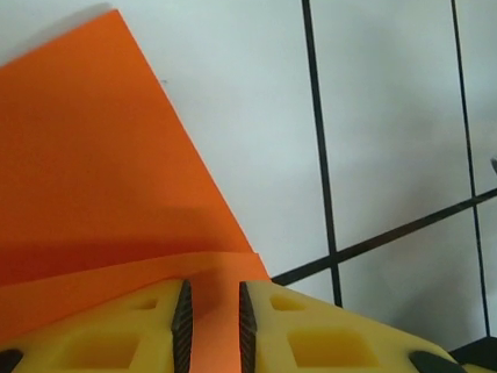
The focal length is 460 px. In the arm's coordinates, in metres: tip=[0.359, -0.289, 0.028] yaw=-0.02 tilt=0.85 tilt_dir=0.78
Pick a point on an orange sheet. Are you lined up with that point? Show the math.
Orange sheet: at (50, 189)
Where the gripper would land if it went straight down: (167, 286)
Error right in the picture ≈ -0.028 m
Error up in the picture ≈ 0.022 m
Picture right, in the arm's axes = (cos(yaw), sin(yaw)) = (cos(-0.02), sin(-0.02)) = (1.000, -0.020)
Picture up, in the arm's axes = (-sin(yaw), cos(yaw)) = (0.020, 1.000)
Move = error right · picture right + error up · picture up = -0.028 · (1.000, -0.020) + 0.022 · (0.020, 1.000) = (-0.028, 0.023) m
Goal = tip + move = (0.359, -0.289) + (-0.028, 0.023) = (0.331, -0.266) m
Length of the move = √((-0.028)² + 0.023²) = 0.036 m
Lined up (within 0.02 m)? 0.036 ≥ 0.02, so no
